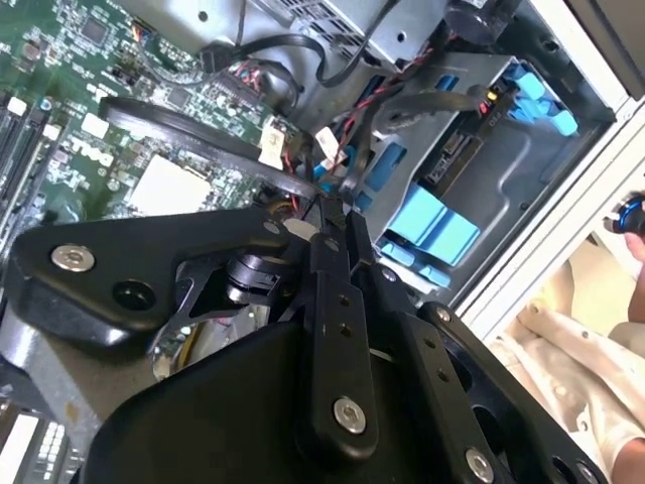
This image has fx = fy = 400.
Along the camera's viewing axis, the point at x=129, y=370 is 2.6 inches out.
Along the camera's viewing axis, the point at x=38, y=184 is 10.5 inches out.
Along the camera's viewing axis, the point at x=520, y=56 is 7.8 inches out.
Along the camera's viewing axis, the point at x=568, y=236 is 18.9 inches out.
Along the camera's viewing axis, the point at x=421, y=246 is 8.8 inches out.
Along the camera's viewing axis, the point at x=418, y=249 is 8.9 inches out.
